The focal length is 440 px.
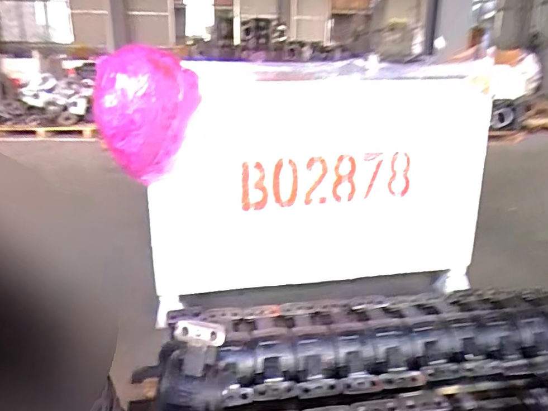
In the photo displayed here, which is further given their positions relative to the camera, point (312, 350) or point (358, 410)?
point (312, 350)

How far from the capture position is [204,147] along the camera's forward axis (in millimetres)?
1157

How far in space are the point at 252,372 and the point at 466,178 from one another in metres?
0.989

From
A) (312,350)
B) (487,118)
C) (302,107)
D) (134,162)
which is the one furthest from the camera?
(487,118)

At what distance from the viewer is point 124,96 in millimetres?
896

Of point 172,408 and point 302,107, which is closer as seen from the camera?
point 172,408

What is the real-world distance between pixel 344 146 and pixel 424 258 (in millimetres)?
463

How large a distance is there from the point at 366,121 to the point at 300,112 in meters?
0.192

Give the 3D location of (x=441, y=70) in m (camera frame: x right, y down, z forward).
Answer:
(0.459, -0.373, 1.214)

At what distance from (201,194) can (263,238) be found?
230mm

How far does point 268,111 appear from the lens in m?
1.202

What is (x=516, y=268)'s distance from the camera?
151.0 centimetres

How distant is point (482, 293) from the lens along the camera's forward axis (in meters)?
1.060

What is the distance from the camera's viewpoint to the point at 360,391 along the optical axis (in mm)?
841

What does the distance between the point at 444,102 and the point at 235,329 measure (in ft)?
2.921

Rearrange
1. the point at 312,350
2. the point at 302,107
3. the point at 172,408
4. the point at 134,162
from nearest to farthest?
the point at 172,408 → the point at 312,350 → the point at 134,162 → the point at 302,107

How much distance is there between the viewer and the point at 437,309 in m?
1.014

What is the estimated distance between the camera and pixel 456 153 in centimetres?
141.7

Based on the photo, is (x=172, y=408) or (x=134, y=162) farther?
(x=134, y=162)

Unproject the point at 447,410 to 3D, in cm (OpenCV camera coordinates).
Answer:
(28.5, 33.6, 72.4)

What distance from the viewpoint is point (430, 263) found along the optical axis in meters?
1.422

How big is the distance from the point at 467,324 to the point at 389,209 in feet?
1.595

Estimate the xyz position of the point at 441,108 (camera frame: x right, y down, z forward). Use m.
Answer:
(0.501, -0.291, 1.319)
